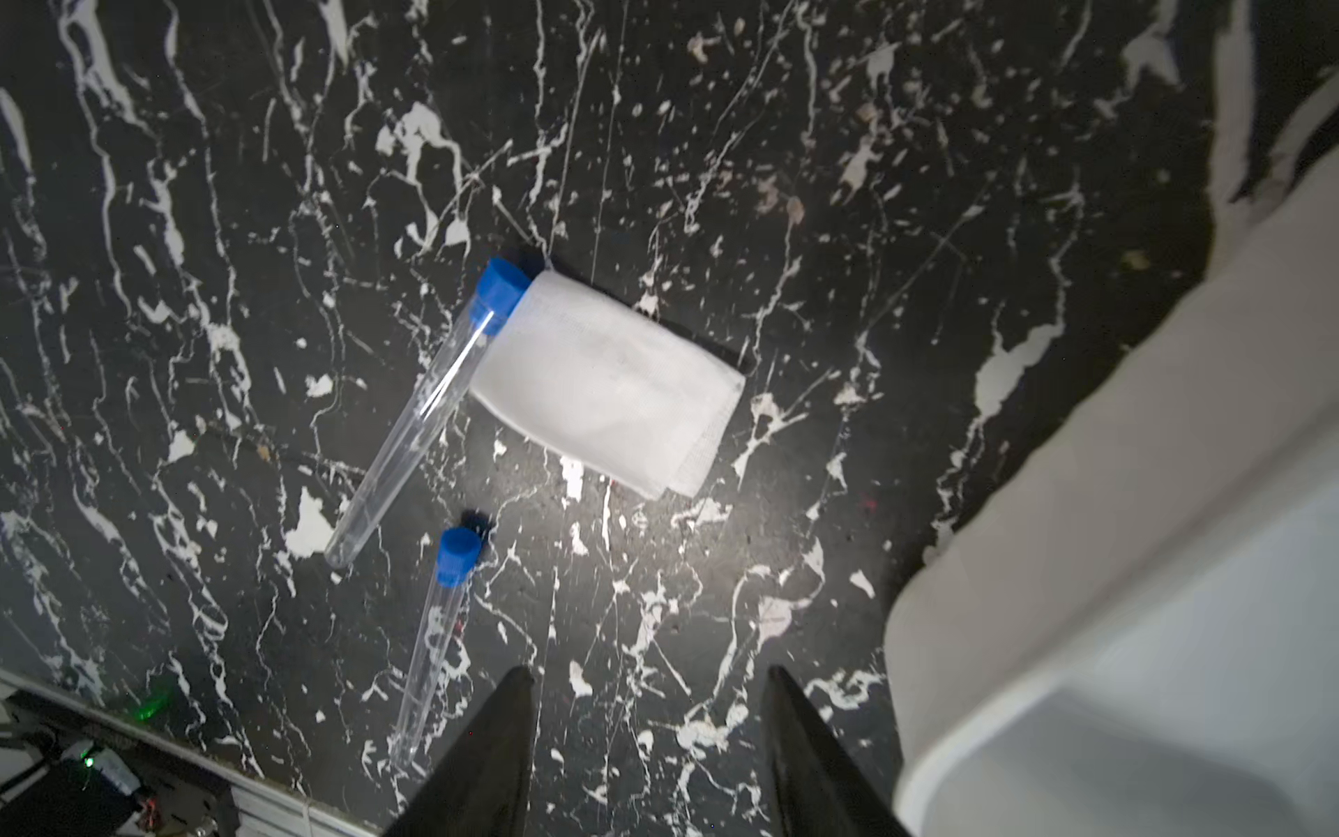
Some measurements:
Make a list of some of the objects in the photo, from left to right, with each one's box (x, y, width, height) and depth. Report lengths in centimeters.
test tube with blue cap: [325, 258, 205, 312], 18.0 cm
test tube with blue cap: [391, 527, 92, 245], 19.2 cm
folded white cloth: [471, 271, 272, 228], 15.8 cm

